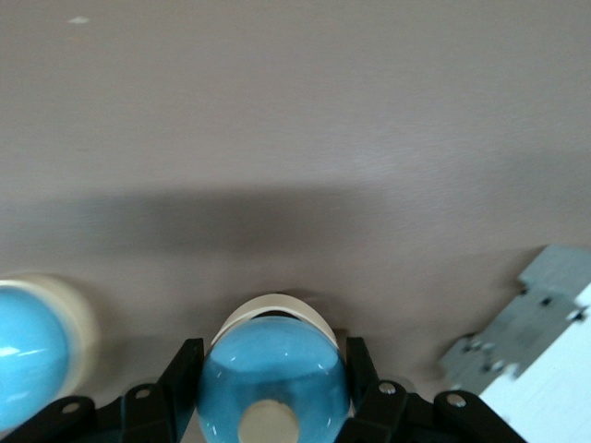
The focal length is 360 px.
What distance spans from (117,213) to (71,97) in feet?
0.180

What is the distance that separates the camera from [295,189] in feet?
0.510

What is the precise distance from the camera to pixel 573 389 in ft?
0.405

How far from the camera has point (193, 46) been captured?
0.152 metres

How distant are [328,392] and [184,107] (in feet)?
0.420

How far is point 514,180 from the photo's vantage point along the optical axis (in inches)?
5.96

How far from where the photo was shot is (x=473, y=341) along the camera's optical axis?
5.87 inches

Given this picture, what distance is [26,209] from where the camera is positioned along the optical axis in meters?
0.160

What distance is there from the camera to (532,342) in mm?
129

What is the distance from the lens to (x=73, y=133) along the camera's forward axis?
0.157 m

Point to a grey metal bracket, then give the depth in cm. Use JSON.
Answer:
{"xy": [526, 328], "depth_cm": 13.6}

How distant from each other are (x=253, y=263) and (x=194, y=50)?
0.096 metres

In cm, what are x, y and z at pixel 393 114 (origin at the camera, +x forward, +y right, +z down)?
(15.1, 4.1, -4.6)

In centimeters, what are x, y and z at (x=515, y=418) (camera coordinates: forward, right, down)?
(12.5, 7.7, 6.9)

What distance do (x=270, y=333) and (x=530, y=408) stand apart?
0.095 metres

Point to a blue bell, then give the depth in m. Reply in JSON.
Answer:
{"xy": [274, 378], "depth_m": 0.118}
